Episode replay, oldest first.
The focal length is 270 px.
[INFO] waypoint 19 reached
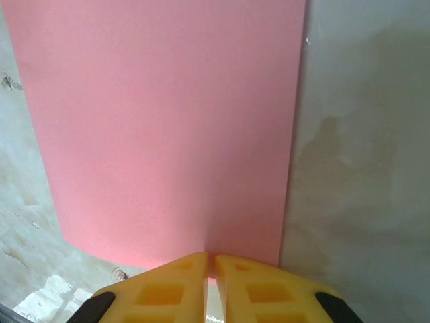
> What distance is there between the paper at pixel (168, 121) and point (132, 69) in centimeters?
1.7 cm
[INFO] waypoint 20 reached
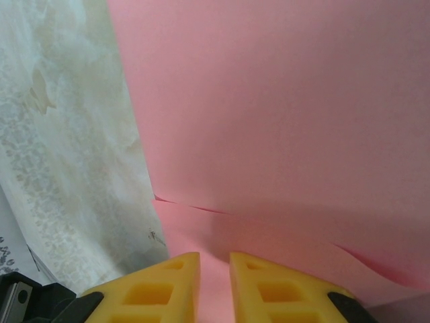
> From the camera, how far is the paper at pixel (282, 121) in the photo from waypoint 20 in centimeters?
6.2 cm
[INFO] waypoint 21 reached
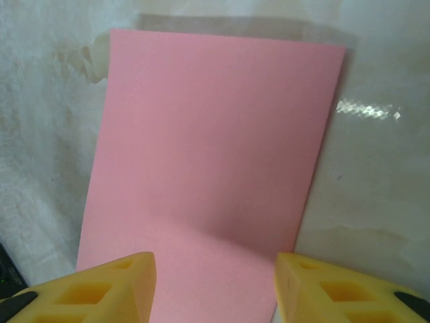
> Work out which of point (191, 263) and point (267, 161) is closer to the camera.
point (267, 161)
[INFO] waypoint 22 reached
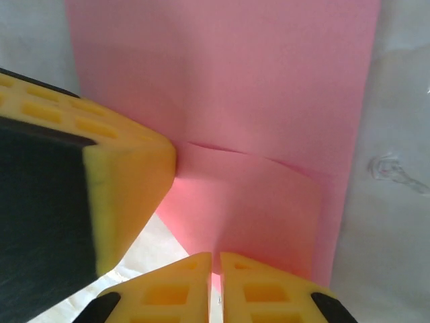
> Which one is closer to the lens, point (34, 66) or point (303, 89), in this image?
point (303, 89)
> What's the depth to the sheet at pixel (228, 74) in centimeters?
7.5 cm
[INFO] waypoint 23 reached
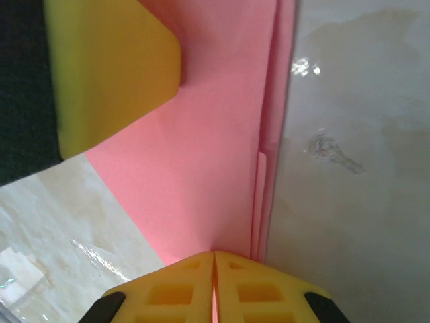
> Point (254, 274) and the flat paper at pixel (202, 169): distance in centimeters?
3.4 cm
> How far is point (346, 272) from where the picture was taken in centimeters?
7.2 cm
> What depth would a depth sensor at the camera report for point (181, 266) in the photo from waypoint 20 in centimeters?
8.0 cm
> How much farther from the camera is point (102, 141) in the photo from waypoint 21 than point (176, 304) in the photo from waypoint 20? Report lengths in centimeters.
8.4 cm
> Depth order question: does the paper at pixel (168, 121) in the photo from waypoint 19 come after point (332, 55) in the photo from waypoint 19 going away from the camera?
yes
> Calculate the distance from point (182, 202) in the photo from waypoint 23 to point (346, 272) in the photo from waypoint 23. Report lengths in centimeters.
5.3 cm
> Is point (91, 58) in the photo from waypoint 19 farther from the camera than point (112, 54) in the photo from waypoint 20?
no
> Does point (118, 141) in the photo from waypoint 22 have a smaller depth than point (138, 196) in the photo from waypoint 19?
yes
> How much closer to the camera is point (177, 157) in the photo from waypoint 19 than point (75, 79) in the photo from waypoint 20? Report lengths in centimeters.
4.9 cm
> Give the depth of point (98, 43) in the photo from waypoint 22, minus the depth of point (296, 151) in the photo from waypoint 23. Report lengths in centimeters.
2.1 cm
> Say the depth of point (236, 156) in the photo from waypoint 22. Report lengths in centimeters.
8.0 cm
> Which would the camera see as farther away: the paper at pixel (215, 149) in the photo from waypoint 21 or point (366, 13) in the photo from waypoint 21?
the paper at pixel (215, 149) in the photo from waypoint 21
